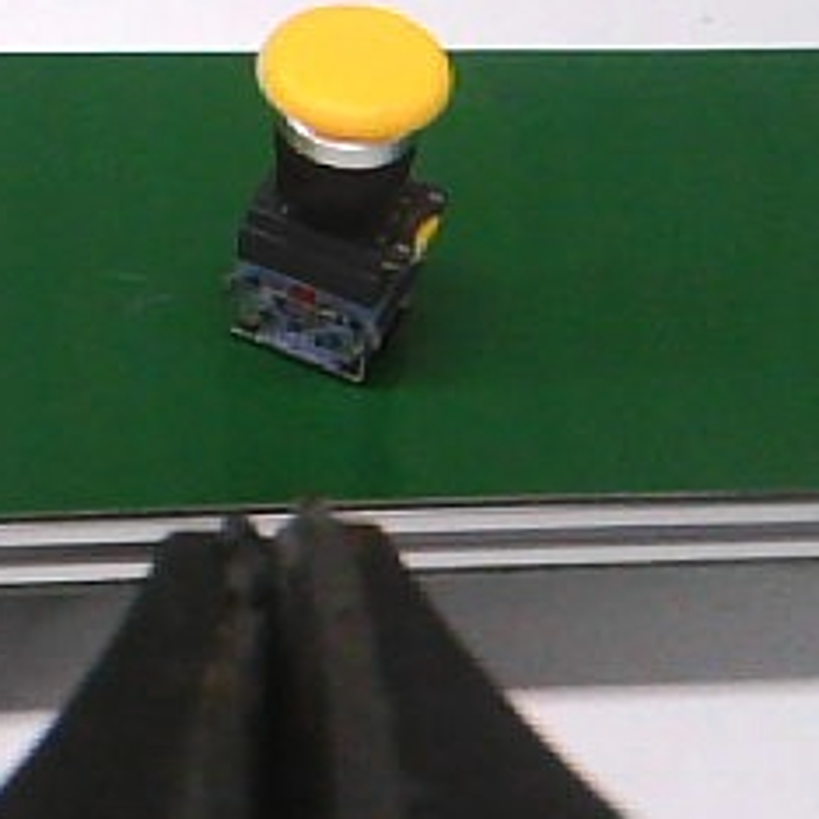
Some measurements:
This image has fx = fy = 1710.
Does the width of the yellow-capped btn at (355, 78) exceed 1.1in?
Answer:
yes
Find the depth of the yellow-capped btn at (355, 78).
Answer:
32.1cm
